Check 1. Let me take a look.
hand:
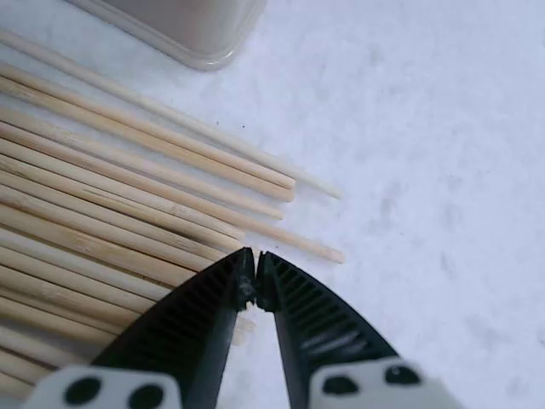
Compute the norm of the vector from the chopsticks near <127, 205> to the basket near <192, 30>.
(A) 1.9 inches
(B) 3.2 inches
B

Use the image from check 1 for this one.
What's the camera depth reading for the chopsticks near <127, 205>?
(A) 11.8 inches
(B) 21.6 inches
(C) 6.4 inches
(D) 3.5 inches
C

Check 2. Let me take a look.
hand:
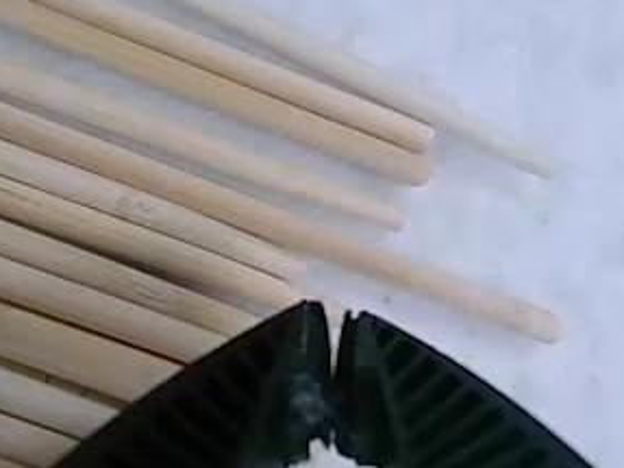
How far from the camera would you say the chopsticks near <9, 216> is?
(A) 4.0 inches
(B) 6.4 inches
B

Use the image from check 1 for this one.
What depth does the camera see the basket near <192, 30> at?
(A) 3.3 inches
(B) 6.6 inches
B

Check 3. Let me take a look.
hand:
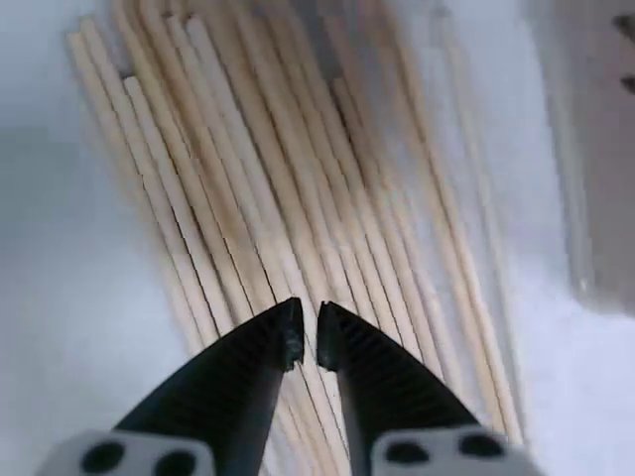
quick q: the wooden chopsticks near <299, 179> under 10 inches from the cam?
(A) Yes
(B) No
A

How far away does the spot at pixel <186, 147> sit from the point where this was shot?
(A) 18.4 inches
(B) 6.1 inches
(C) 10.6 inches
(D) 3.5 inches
B

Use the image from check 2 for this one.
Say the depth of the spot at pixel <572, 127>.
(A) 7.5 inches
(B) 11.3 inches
A

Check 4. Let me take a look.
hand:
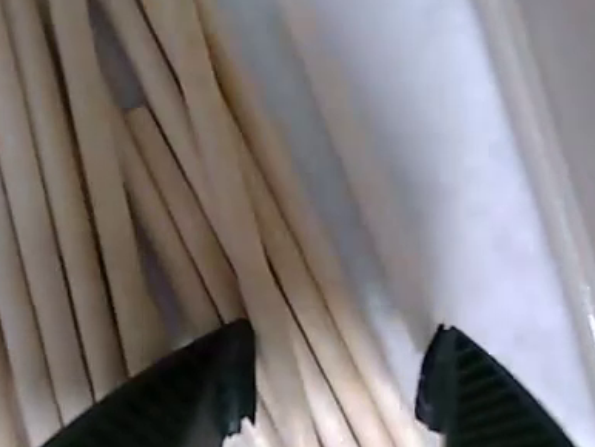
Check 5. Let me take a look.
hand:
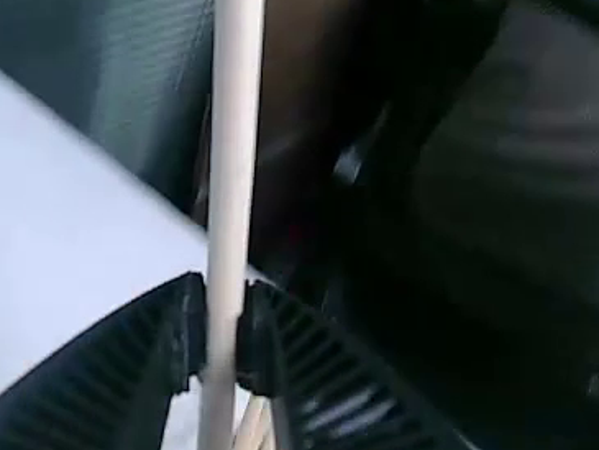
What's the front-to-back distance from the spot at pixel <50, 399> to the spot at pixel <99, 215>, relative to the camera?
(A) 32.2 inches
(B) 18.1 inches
B

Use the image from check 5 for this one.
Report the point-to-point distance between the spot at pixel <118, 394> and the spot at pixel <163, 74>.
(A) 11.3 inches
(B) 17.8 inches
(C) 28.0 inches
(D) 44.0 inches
D

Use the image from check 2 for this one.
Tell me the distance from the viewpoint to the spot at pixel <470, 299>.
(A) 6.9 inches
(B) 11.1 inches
A

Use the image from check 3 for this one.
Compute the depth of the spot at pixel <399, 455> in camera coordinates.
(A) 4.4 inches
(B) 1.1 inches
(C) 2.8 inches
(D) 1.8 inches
C

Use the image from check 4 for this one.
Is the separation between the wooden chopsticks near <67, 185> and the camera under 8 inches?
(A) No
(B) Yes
B

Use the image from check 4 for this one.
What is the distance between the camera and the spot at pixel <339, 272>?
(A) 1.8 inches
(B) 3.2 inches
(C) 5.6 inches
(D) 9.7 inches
C

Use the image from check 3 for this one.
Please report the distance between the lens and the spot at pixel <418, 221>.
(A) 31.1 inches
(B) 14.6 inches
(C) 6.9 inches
C

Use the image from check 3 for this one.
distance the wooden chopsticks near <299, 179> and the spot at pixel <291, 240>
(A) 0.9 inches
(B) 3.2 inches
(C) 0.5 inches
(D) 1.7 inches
A

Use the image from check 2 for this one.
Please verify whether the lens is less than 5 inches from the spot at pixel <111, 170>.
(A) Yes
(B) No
B

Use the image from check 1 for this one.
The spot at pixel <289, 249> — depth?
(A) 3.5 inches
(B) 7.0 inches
B

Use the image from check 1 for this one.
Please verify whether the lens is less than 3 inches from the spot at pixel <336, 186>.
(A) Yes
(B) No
B

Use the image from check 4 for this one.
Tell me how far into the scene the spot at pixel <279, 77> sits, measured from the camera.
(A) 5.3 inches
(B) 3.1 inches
A

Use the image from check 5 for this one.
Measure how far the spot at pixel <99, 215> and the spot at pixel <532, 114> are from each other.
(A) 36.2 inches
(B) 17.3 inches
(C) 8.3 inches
B

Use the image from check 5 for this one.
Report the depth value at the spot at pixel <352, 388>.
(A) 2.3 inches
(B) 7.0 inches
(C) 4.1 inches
C

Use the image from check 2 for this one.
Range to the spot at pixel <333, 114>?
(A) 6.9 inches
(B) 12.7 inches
A

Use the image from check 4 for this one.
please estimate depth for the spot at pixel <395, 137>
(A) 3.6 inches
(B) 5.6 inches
B

